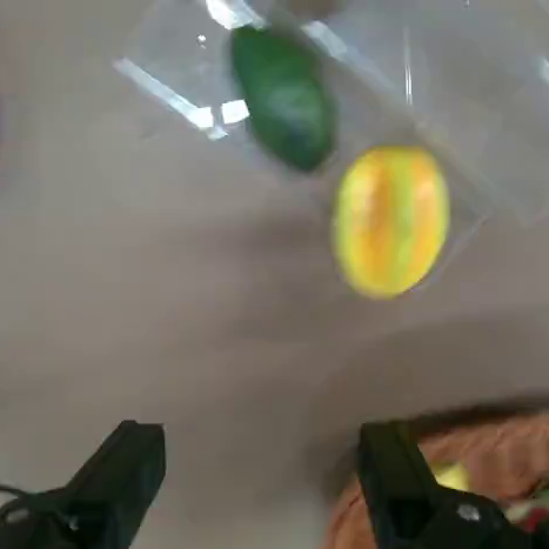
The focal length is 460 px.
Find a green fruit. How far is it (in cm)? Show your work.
Pixel: (285, 98)
Edge pixels: (263, 29), (311, 171)
Apparent span = sqrt((311 - 263)^2 + (171 - 29)^2) = 150 px
Real span ≈ 9.1 cm
Depth = focal length * real span / apparent span = 460 * 9.1 / 150 = 27.9 cm
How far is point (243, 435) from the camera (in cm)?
43.9
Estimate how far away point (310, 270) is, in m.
0.395
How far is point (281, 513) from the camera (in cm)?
46.8
